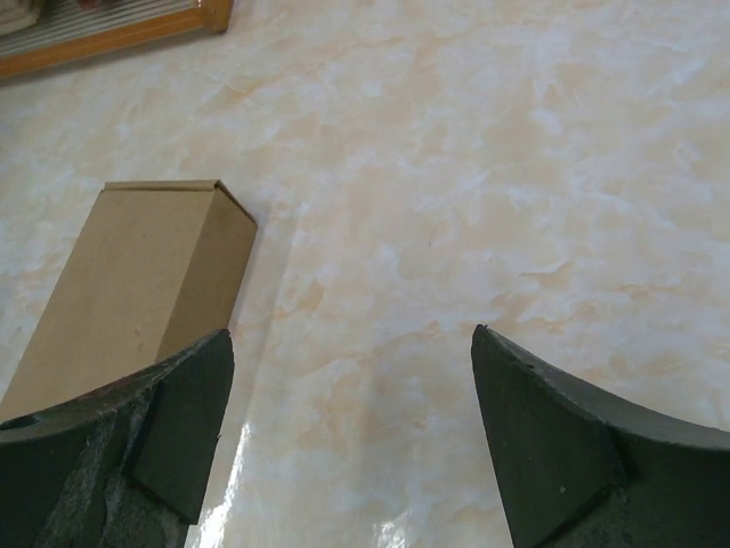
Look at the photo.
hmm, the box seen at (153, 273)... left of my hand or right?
Going by the photo, left.
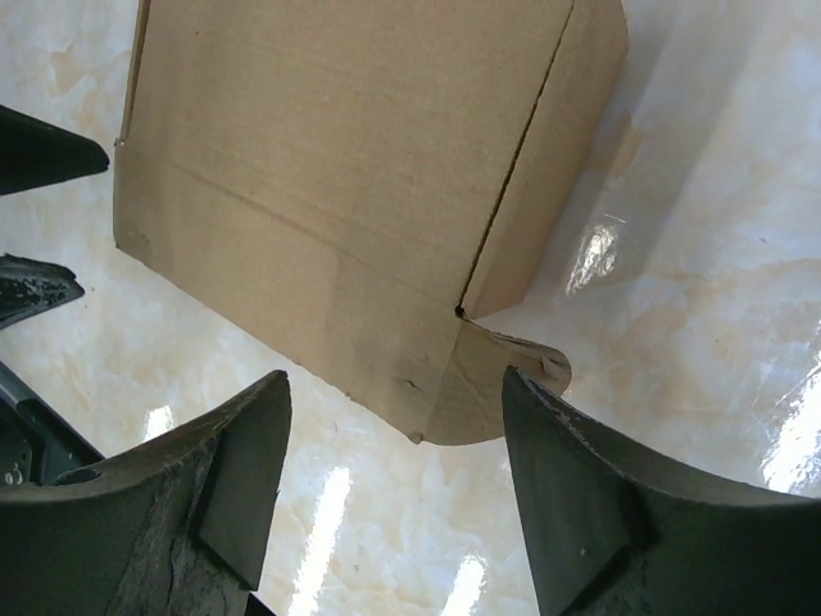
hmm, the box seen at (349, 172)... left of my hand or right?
Going by the photo, left.
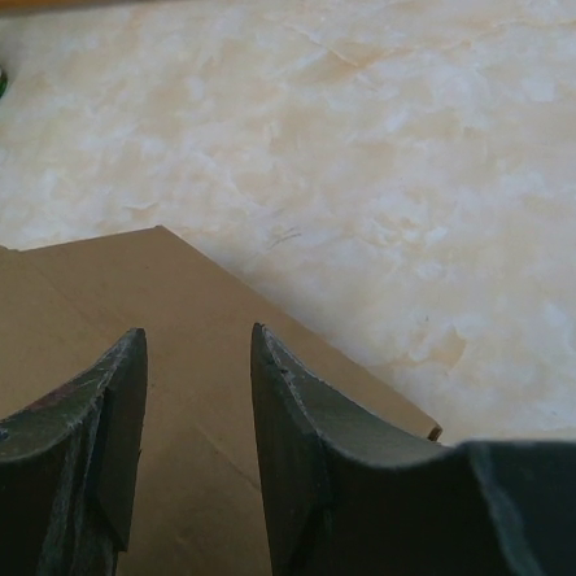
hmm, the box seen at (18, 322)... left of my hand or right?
Going by the photo, left.
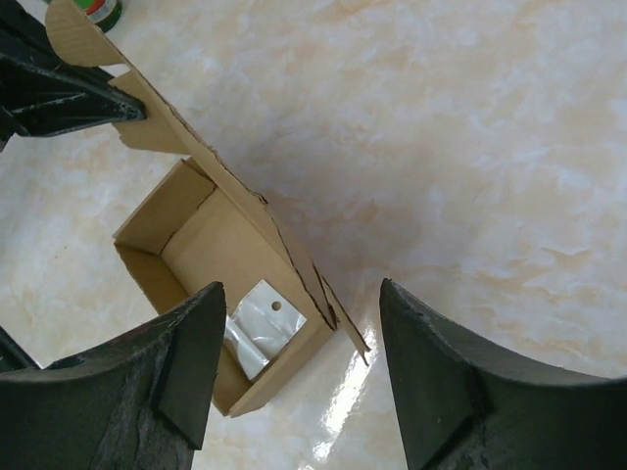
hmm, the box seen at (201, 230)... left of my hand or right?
Going by the photo, left.
